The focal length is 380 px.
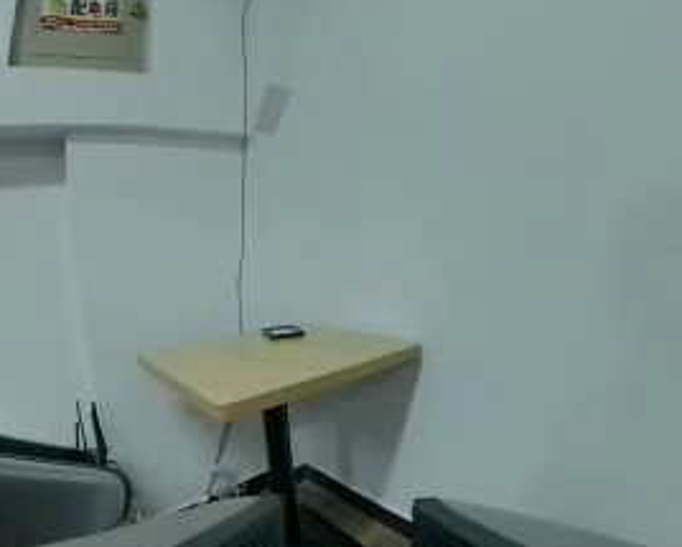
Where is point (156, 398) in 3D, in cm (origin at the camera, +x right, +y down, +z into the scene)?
(-59.9, 39.4, 114.0)

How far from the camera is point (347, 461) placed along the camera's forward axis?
3.965ft

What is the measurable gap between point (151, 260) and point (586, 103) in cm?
121.2

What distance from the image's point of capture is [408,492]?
3.324 feet

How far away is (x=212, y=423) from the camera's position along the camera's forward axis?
1.25 metres

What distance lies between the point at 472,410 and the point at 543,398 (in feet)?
0.61

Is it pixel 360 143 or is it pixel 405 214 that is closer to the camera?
pixel 405 214

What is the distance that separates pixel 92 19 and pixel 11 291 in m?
0.87

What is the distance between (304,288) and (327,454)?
1.968ft

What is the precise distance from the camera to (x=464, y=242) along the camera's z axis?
0.84 metres

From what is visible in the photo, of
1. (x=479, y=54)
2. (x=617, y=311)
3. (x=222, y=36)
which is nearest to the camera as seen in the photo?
(x=617, y=311)

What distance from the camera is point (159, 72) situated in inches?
43.87

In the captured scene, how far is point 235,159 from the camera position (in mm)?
1337

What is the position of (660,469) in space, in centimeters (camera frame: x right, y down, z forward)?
(59.7, 35.9, 53.1)

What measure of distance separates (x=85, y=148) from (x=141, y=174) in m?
0.19

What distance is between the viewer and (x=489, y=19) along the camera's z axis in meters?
0.73

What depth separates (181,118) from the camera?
1163mm

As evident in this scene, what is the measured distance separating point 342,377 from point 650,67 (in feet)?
2.69

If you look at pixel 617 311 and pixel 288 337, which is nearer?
pixel 617 311

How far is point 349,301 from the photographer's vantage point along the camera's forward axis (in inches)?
44.62

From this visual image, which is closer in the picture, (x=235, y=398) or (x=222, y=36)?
(x=235, y=398)

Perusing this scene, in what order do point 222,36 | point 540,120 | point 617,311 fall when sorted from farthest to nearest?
1. point 222,36
2. point 540,120
3. point 617,311

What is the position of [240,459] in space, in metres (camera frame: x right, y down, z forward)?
(-0.375, 0.674, 1.294)
